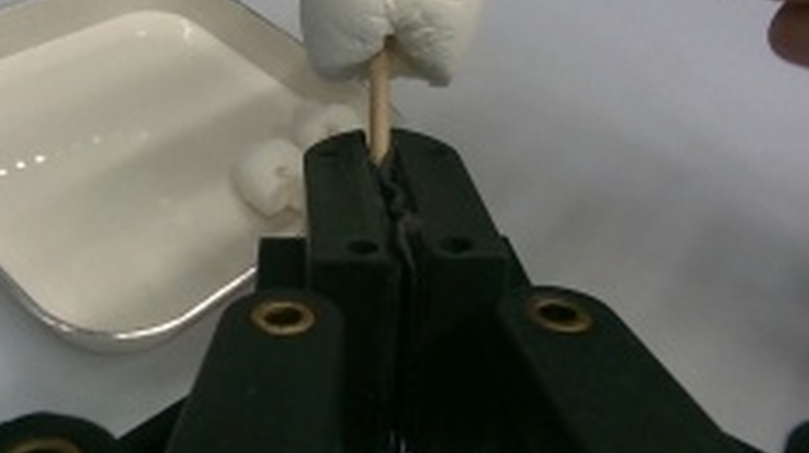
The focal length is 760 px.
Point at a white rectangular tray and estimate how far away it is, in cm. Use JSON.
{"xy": [64, 113], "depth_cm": 27.5}
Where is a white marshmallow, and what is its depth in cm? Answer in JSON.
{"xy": [270, 169], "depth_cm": 25.1}
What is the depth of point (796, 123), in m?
0.365
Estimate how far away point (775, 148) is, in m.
0.346
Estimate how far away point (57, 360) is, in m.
0.206
